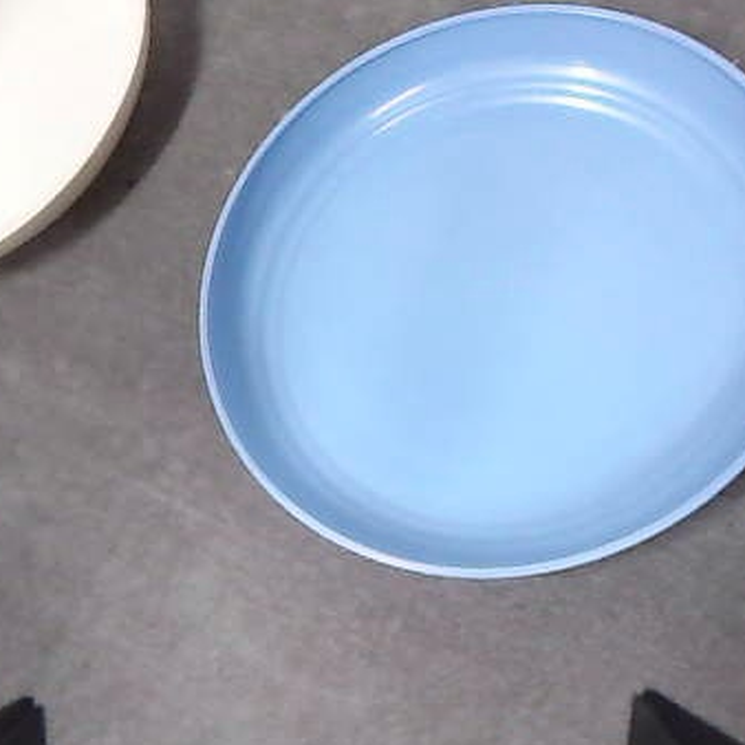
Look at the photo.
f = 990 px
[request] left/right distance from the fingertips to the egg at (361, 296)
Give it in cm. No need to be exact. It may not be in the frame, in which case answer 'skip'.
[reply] skip
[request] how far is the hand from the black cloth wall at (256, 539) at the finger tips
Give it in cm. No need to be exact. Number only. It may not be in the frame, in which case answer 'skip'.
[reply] skip
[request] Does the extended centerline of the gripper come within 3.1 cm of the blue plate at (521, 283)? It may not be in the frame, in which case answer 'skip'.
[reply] No.
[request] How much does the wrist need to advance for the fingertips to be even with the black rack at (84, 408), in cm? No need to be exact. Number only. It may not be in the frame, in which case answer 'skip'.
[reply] skip
